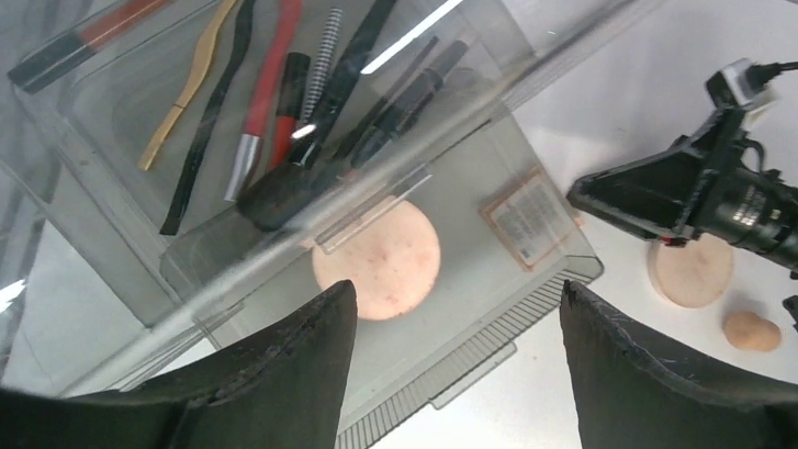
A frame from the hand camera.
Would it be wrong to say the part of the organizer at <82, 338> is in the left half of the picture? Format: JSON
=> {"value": "no"}
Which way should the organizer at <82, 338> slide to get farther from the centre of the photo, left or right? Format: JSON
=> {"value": "left"}
